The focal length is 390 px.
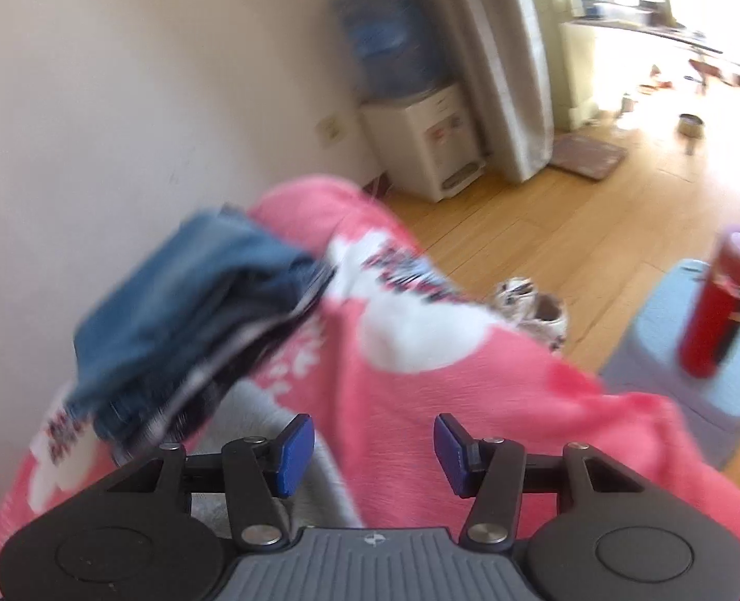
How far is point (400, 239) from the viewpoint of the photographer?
0.35 m

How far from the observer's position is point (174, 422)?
0.25m

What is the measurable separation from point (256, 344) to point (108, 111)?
0.92 meters

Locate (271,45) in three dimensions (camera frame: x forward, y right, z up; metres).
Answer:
(0.894, -0.276, 0.724)

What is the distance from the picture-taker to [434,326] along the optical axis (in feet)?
0.79

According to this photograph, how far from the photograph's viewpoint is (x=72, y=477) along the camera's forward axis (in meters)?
0.27

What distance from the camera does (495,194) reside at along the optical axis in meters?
1.10

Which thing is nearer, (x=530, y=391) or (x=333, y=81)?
(x=530, y=391)

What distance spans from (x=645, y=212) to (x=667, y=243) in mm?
134

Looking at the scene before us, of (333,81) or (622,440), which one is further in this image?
(333,81)

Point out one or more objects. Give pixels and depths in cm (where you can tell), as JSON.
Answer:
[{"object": "pink blanket", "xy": [430, 390], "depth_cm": 20.9}, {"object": "blue stool", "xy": [739, 387]}, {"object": "grey pants", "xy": [259, 431]}, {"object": "red bottle", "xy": [721, 307]}, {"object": "water dispenser", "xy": [425, 146]}]

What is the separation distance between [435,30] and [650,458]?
113.2 centimetres

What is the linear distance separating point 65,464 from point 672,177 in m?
1.52

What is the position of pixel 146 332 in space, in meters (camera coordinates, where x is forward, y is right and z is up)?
(0.231, -0.151, -0.019)

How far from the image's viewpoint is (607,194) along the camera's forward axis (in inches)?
37.21

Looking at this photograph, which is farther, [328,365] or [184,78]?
[184,78]

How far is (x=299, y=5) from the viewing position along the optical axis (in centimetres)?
85.8

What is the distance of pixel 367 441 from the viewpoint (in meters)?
0.20
